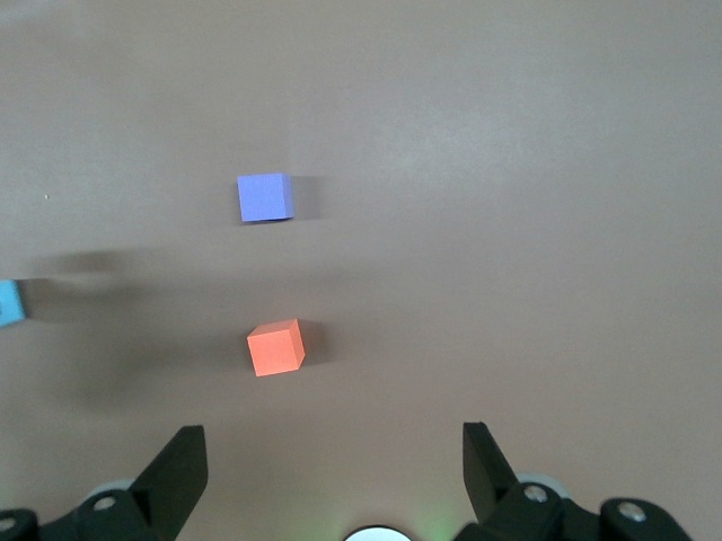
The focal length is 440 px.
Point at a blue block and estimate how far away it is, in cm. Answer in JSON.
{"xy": [10, 302], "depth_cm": 66.4}
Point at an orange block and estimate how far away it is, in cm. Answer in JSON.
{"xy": [275, 346], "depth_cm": 61.5}
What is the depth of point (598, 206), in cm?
63.2
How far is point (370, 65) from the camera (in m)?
0.609
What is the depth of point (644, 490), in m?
0.703
